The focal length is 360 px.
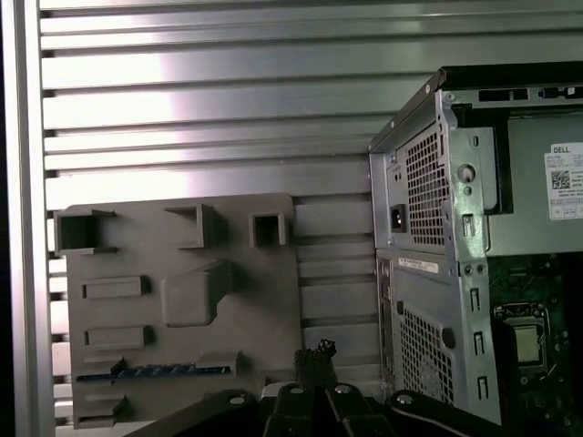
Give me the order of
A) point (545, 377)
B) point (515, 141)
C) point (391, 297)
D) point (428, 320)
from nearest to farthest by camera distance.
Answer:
point (515, 141) < point (428, 320) < point (391, 297) < point (545, 377)

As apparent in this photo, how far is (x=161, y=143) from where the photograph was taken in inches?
13.80

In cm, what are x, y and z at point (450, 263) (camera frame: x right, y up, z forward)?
(8.4, -2.1, 18.9)

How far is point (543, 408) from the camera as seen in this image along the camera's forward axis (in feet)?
1.102

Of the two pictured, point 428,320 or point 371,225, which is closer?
point 428,320

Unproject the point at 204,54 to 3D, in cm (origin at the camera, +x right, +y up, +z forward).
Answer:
(-8.5, 16.7, 35.4)

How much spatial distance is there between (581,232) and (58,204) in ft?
1.359

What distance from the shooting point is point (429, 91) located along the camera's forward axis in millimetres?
201

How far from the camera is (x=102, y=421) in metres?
0.312

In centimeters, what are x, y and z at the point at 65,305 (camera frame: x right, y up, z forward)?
(-21.6, -7.9, 34.3)

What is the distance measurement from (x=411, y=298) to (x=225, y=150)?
0.216 metres

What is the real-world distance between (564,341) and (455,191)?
265mm

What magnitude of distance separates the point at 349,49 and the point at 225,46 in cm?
12.3

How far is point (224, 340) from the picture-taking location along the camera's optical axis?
0.340 metres

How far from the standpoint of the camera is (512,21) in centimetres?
36.4

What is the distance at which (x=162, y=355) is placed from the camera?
0.338 m

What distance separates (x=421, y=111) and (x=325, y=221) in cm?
15.2

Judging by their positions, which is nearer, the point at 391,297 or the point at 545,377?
the point at 391,297

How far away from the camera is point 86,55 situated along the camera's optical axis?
35.2 centimetres

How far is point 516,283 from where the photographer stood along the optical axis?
1.114 feet

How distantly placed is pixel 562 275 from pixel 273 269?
27.5 cm

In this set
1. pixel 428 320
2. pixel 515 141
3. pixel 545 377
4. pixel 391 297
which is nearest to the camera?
pixel 515 141
